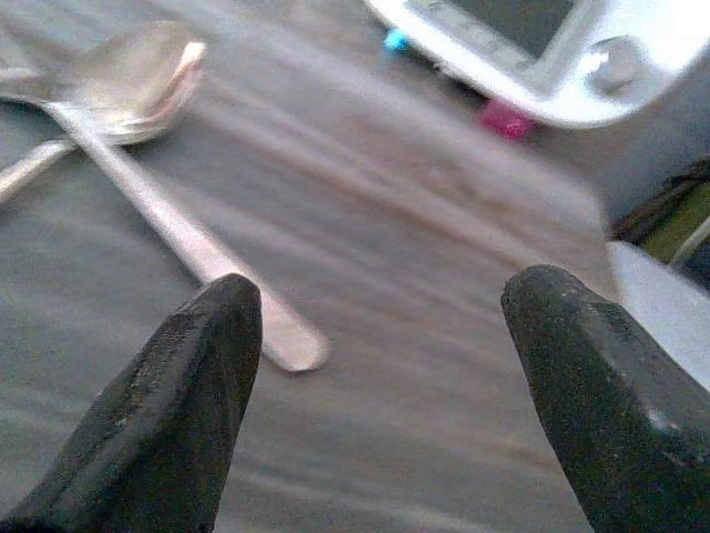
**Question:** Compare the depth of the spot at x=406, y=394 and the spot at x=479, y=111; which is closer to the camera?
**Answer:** spot at x=406, y=394

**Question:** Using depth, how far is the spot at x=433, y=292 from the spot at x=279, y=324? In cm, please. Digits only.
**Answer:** 6.9

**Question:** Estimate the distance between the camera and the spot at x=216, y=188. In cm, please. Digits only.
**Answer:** 16.0

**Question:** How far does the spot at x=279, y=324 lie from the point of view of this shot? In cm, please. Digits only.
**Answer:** 13.4

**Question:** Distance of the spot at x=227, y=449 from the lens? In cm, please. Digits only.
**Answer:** 7.7

